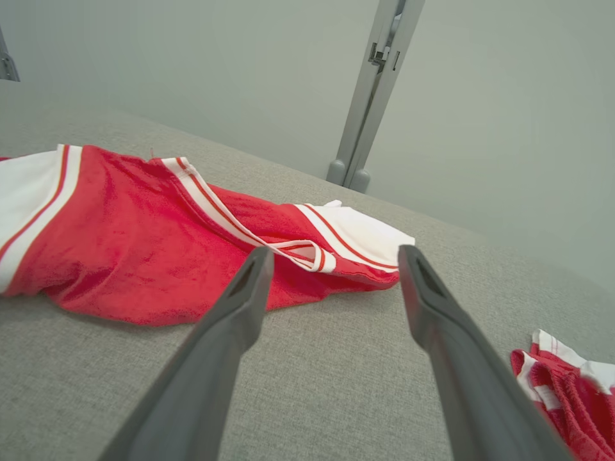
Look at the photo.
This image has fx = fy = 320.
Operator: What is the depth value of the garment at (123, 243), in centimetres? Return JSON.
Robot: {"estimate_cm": 23.4}
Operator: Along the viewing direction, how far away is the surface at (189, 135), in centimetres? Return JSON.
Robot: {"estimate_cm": 46.5}
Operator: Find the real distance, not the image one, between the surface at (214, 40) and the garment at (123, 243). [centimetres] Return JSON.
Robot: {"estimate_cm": 63.3}
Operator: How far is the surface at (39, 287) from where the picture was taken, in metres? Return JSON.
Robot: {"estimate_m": 0.206}
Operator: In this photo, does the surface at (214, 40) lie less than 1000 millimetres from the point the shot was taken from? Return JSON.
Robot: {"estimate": true}
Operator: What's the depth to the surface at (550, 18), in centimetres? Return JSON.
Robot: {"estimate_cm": 50.1}
